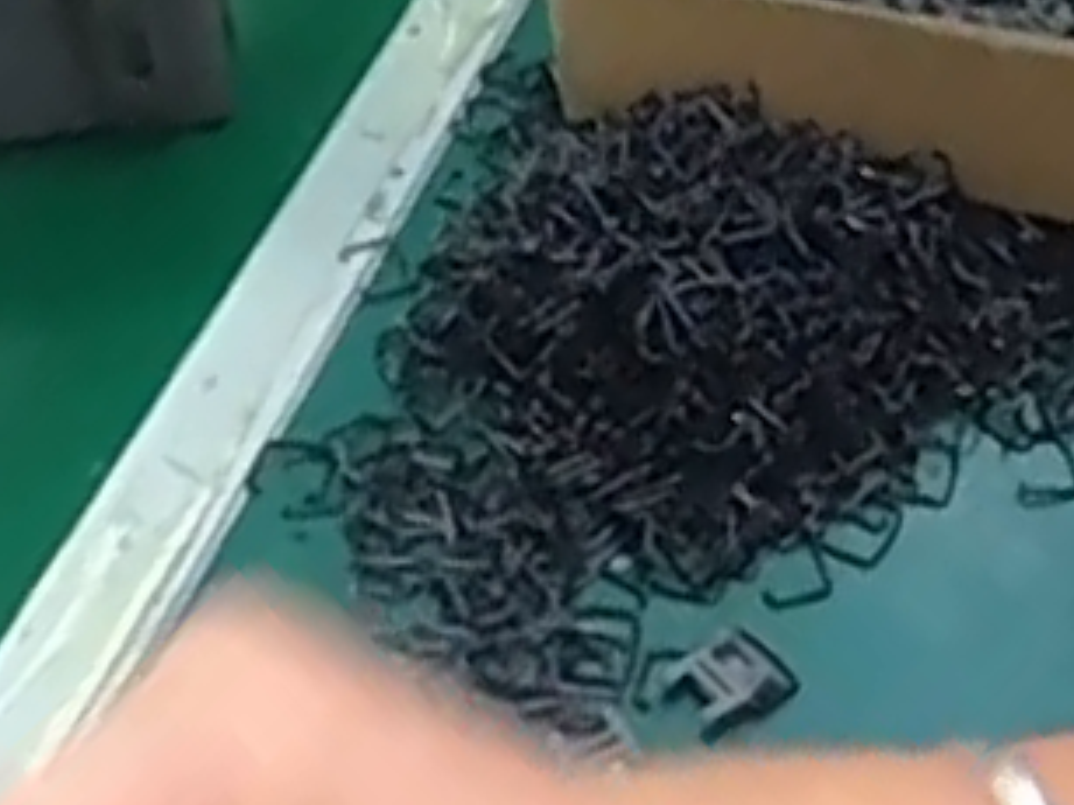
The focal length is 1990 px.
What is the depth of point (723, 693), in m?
0.527
